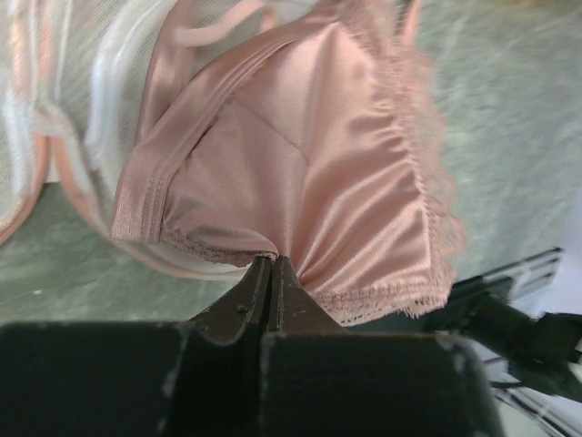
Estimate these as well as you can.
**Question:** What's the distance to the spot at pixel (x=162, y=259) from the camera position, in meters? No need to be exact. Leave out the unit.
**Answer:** 0.20

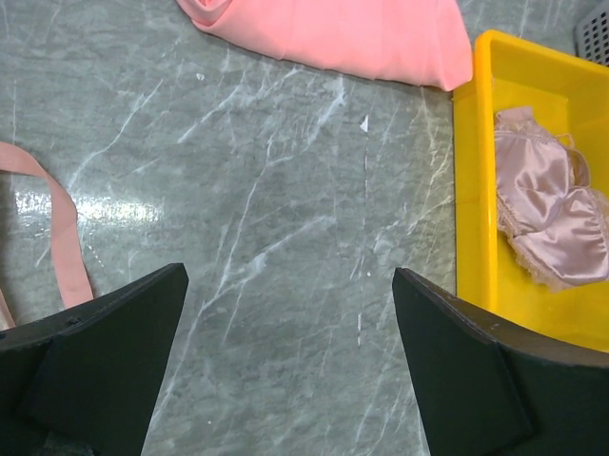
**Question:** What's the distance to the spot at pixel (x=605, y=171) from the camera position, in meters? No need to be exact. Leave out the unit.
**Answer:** 0.49

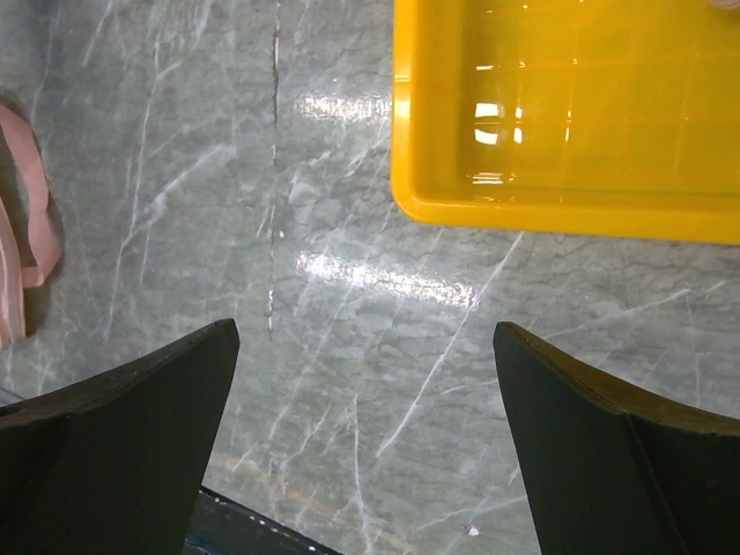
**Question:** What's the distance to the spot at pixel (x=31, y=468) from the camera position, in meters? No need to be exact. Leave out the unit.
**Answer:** 0.06

